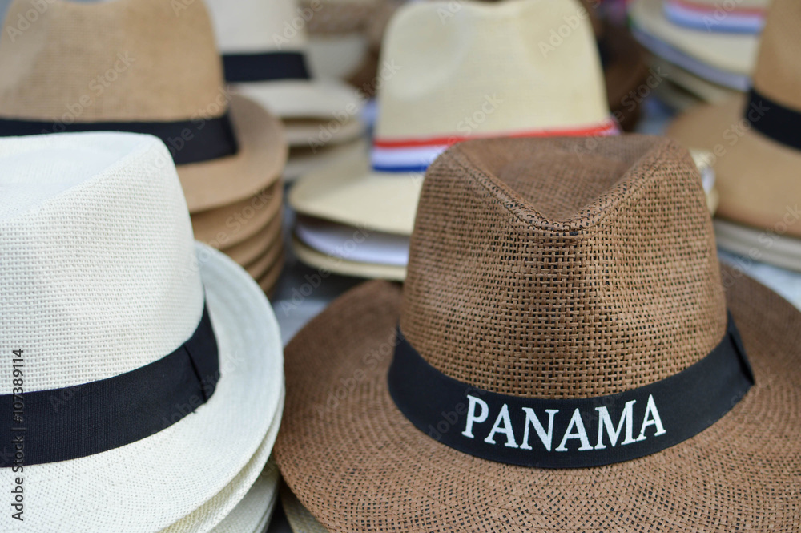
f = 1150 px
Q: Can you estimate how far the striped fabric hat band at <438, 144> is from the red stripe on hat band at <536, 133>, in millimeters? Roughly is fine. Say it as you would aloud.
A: Sixty-seven millimetres.
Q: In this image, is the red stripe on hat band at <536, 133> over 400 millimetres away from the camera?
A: Yep.
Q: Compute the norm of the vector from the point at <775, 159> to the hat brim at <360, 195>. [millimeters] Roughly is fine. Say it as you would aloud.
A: Two hundred ninety-one millimetres.
